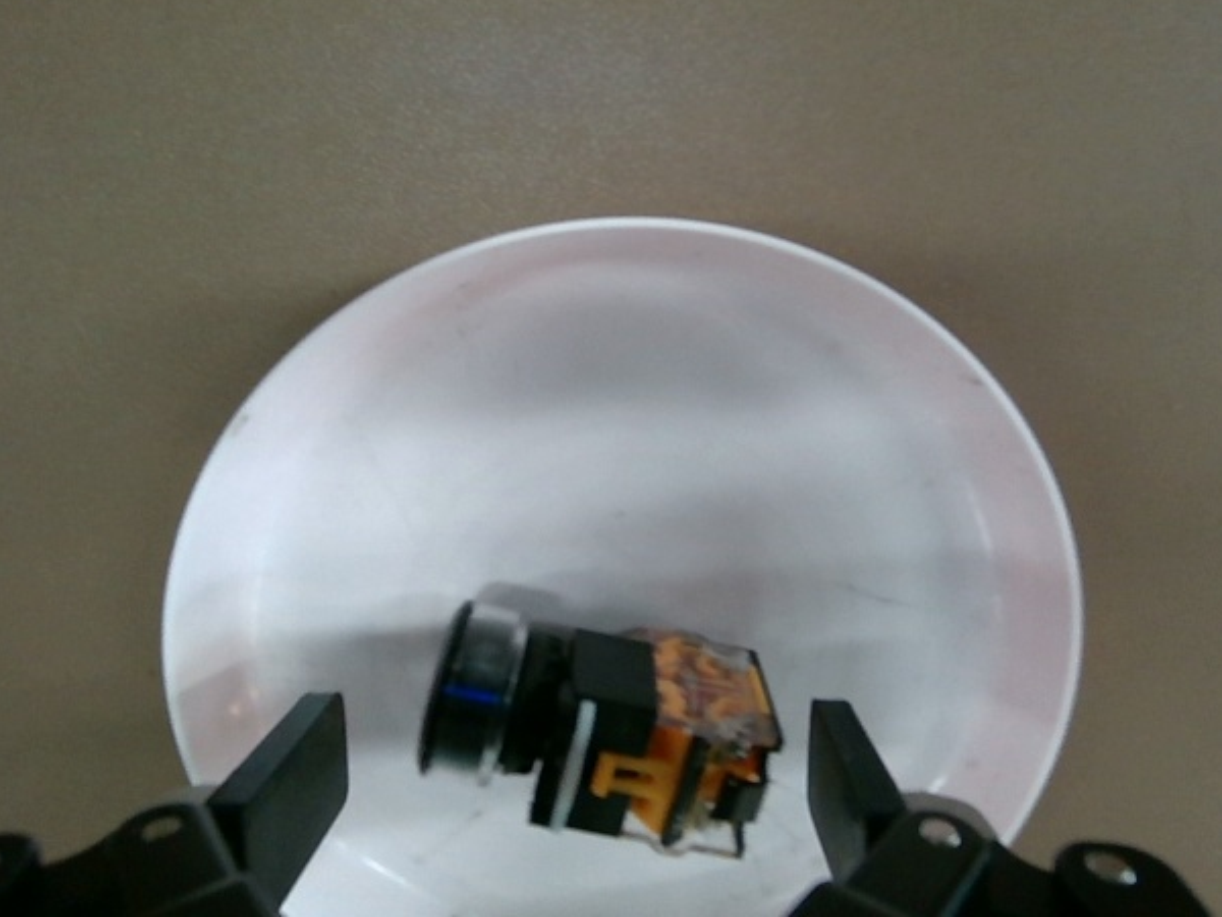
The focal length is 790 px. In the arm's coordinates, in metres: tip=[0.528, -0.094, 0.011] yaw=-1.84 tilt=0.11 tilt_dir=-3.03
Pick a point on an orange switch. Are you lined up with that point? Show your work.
Orange switch: pixel (612, 734)
Where the gripper would land: (584, 718)
Gap right in the picture ≈ 0.006 m
Gap up in the picture ≈ 0.010 m (measured parallel to the ground, though from here the point appears below the landing spot)
Picture right, in the arm's axes = (cos(yaw), sin(yaw)) = (cos(-1.84), sin(-1.84)) = (-0.266, -0.964)
Picture up, in the arm's axes = (-sin(yaw), cos(yaw)) = (0.964, -0.266)
Move = gap right * picture right + gap up * picture up = 0.006 * (-0.266, -0.964) + 0.010 * (0.964, -0.266) = (0.008, -0.008) m
New position = tip + move = (0.528, -0.094) + (0.008, -0.008) = (0.536, -0.102) m
Length of the move = sqrt(0.008^2 + (-0.008)^2) = 0.011 m
Lined up (within 0.02 m)? 0.011 < 0.02, so yes
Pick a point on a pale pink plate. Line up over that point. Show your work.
Pale pink plate: pixel (650, 428)
Where the gripper would land: (584, 718)
Gap right in the picture ≈ 0.016 m
Gap up in the picture ≈ 0.058 m
Picture right, in the arm's axes = (cos(yaw), sin(yaw)) = (cos(-1.84), sin(-1.84)) = (-0.266, -0.964)
Picture up, in the arm's axes = (-sin(yaw), cos(yaw)) = (0.964, -0.266)
Move = gap right * picture right + gap up * picture up = 0.016 * (-0.266, -0.964) + 0.058 * (0.964, -0.266) = (0.052, -0.031) m
New position = tip + move = (0.528, -0.094) + (0.052, -0.031) = (0.580, -0.125) m
Length of the move = sqrt(0.052^2 + (-0.031)^2) = 0.061 m
Lined up before the move (within 0.02 m)? 0.061 >= 0.02, so no
